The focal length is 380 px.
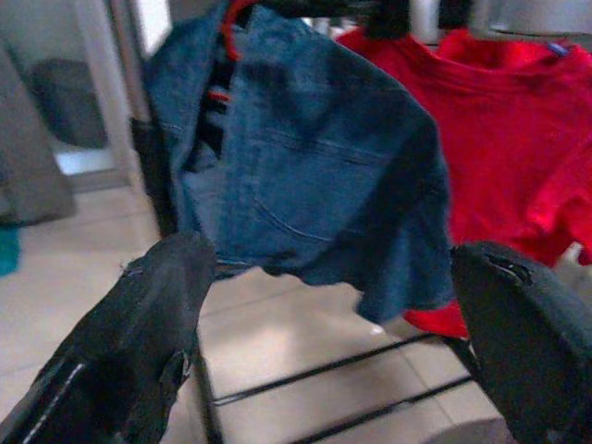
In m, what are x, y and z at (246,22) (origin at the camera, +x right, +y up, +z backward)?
(-0.054, 0.199, -0.371)

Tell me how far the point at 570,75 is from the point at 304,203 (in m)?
0.337

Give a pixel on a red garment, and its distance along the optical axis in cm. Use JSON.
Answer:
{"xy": [500, 111], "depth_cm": 46.7}

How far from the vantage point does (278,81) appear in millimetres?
359

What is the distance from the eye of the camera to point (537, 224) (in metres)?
0.521

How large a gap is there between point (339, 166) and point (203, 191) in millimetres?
147

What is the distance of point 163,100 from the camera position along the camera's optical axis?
39.1cm

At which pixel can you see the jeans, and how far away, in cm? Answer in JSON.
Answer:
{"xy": [305, 176], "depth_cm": 39.5}

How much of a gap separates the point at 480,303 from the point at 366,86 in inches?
12.27

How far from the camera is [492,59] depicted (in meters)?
0.534

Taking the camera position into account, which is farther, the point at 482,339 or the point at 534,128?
the point at 534,128

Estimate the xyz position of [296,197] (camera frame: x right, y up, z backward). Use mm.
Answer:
(-5, 26, -401)

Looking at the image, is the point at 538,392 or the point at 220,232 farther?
the point at 220,232

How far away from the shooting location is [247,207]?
39.1cm

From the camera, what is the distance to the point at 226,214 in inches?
15.18

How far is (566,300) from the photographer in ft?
0.220

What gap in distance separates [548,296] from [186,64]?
39.0 cm

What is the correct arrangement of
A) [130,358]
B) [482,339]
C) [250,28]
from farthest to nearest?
1. [250,28]
2. [482,339]
3. [130,358]

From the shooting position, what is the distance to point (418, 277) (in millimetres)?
428
